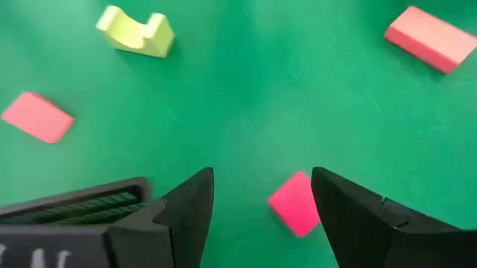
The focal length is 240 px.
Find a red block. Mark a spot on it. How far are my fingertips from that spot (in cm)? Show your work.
Where the fingertips would meet: pixel (263, 176), depth ≈ 10.9 cm
Red block: pixel (295, 204), depth ≈ 14.0 cm
Ahead = object depth - fingertip depth = 14.0 - 10.9 = 3.1 cm
Right of the fingertips ≈ 2.2 cm
Down from the fingertips ≈ 2.2 cm
Straight-line distance = sqrt(ahead^2 + right^2 + down^2) = sqrt(3.1^2 + 2.2^2 + 2.2^2) = 4.4 cm
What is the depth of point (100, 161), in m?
0.201
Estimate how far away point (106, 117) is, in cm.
21.7
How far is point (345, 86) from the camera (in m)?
0.196
